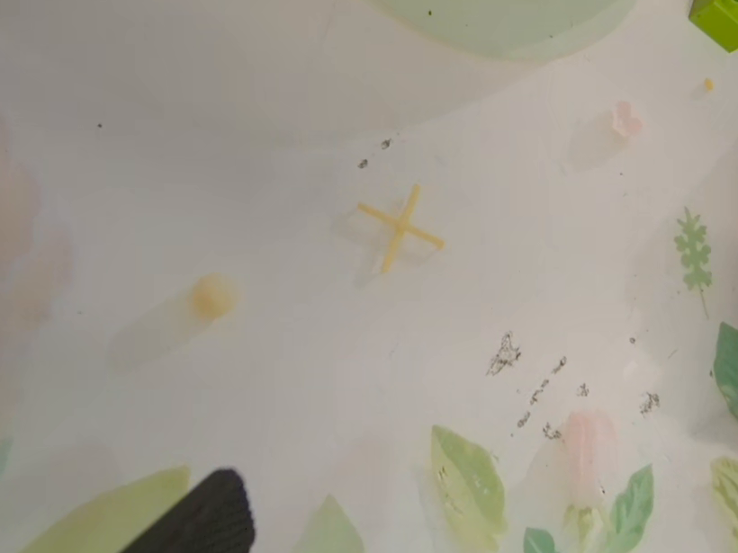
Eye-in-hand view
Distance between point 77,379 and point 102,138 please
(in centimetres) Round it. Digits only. 6
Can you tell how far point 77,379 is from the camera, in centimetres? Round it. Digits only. 20
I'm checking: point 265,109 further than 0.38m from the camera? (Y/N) N
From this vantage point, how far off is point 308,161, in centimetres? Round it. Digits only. 22
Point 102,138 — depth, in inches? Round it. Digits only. 8
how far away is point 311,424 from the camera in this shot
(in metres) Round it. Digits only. 0.22
